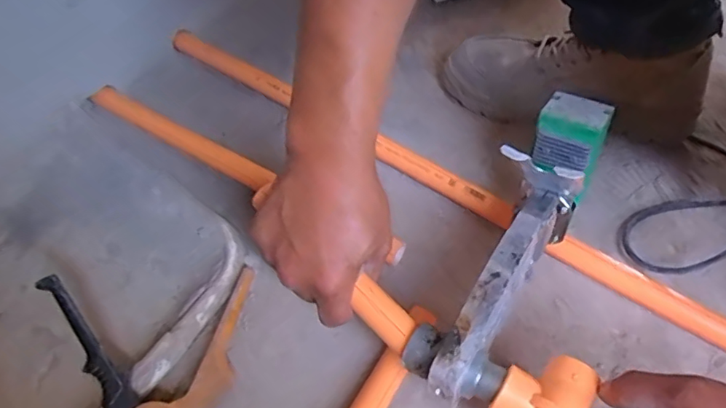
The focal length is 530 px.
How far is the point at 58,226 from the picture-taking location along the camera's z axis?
562 millimetres

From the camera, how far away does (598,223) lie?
0.53 meters

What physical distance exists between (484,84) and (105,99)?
447 millimetres

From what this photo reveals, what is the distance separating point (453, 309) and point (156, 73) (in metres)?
0.50

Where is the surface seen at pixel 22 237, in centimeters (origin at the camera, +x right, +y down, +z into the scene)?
(-34.3, 3.3, 55.7)

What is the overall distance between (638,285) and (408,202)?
234mm

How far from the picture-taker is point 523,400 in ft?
1.08

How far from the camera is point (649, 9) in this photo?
1.517ft

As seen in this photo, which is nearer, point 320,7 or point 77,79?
point 320,7

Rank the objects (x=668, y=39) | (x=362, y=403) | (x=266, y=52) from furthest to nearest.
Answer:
(x=266, y=52) → (x=668, y=39) → (x=362, y=403)

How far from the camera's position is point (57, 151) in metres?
0.61

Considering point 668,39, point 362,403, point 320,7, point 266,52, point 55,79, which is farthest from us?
point 266,52

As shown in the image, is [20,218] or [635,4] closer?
[635,4]

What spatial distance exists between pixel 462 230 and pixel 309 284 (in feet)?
0.75

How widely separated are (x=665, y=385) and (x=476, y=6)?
23.28 inches

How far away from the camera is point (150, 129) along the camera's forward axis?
0.62 m

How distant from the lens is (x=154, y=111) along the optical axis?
64.4 cm

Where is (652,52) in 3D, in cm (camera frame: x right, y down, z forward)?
(27.2, -14.3, 48.8)

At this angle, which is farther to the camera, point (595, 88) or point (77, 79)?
point (77, 79)

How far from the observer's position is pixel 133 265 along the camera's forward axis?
540mm

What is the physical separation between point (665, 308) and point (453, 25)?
46.0cm

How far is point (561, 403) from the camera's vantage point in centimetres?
32.2

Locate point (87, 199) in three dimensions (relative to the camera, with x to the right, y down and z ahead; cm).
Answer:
(-28.8, -0.4, 57.4)
